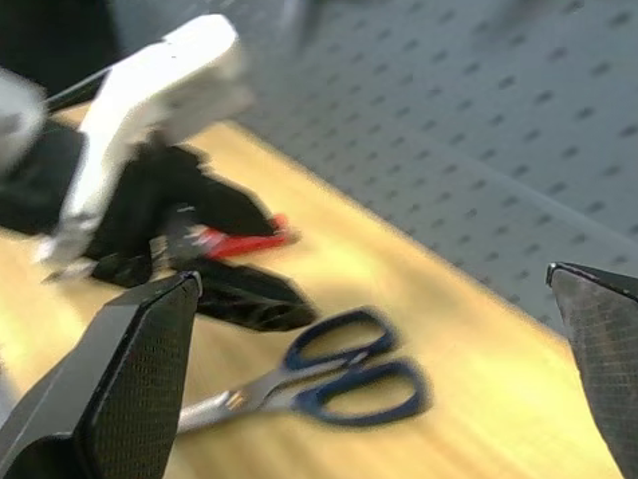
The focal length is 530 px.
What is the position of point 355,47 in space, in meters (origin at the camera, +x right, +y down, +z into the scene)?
(0.026, -0.135, 0.371)

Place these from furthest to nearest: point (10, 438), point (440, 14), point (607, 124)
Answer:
point (440, 14), point (607, 124), point (10, 438)

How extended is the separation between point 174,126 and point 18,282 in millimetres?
255

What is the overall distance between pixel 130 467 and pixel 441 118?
12.18 inches

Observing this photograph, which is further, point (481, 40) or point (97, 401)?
point (481, 40)

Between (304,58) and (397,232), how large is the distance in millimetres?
157

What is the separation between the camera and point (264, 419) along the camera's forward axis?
1.007 ft

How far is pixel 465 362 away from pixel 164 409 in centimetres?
28.3

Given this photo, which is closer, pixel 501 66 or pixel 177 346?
pixel 177 346

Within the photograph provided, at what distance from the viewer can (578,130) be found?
275 millimetres

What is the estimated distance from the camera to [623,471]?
0.268ft

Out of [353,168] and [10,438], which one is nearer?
[10,438]

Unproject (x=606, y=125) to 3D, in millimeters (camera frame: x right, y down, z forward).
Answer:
(144, -57, 262)

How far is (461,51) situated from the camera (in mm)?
308

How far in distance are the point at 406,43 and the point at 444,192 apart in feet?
0.34

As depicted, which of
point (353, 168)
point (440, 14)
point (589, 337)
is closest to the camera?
point (589, 337)

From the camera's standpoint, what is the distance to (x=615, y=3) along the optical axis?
0.24 metres

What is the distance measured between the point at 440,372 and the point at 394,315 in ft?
0.17

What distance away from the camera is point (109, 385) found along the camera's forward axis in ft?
0.22

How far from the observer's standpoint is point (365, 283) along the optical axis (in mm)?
387

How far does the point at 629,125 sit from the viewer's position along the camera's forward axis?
0.834ft

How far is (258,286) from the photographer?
25.0 cm

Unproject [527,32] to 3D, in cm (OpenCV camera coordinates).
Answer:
(10.8, -10.7, 27.3)
